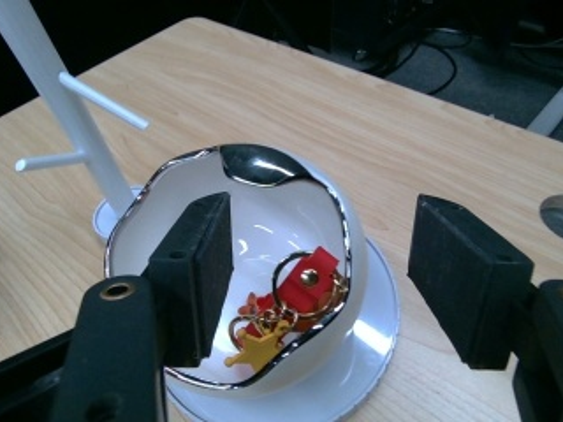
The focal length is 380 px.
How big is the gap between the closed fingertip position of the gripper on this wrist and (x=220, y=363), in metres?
0.102

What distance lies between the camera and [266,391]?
172 mm

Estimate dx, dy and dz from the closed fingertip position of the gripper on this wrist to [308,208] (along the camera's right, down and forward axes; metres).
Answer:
(0.003, -0.008, 0.097)

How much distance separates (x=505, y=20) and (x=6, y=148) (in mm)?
1437

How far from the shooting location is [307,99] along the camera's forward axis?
1.367 feet

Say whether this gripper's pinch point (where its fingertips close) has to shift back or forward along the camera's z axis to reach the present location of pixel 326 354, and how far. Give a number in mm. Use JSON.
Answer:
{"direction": "forward", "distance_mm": 67}

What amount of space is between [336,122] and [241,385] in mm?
287

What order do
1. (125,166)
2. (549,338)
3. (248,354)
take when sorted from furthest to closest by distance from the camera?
(125,166) > (248,354) > (549,338)

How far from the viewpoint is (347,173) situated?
0.341 m

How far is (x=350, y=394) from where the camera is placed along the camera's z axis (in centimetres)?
21.4

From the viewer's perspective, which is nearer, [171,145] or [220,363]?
[220,363]

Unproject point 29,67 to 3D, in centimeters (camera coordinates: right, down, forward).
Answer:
(-13.7, -7.8, 21.0)

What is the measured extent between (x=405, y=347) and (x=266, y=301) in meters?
0.120

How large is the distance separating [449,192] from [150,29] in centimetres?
104.2

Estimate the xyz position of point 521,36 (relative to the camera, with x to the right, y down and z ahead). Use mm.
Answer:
(1053, -768, 1635)

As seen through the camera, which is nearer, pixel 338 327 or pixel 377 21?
pixel 338 327

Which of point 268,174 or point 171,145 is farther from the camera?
point 171,145

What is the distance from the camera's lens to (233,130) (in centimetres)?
39.3

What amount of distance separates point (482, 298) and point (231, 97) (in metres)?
0.398

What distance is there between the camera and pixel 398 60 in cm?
158.8

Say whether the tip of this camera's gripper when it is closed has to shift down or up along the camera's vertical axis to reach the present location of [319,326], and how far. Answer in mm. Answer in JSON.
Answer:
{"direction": "down", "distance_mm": 42}

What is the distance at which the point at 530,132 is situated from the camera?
0.353m

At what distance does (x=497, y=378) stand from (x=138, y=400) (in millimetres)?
242

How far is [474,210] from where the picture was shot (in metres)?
0.303

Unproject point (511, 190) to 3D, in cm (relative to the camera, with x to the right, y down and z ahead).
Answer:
(19.1, -1.7, 31.1)

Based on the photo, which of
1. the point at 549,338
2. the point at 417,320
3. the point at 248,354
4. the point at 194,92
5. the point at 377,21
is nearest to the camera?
the point at 549,338

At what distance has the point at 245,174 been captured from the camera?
185 mm
